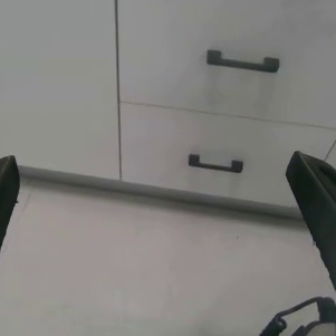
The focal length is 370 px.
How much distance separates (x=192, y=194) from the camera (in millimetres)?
856

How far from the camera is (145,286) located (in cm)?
73.1

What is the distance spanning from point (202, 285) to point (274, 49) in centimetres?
46.8

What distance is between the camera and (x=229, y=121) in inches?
24.37

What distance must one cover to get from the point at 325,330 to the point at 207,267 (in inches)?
12.40

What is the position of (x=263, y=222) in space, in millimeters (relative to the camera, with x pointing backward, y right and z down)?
(-868, 217, 127)

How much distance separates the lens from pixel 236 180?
73.3cm

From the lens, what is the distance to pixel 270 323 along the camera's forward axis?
67.6 cm

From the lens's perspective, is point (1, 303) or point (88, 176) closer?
point (1, 303)

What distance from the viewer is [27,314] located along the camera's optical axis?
2.174 ft

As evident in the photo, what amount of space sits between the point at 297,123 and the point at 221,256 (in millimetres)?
333

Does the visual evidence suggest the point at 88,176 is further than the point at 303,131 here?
Yes

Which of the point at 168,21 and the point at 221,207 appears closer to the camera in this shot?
the point at 168,21

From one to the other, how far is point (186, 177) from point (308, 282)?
1.115ft

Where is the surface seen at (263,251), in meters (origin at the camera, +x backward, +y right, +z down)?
(-0.819, 0.206, 0.184)

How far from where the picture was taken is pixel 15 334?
0.635 metres

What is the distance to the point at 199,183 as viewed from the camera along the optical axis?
0.749 metres
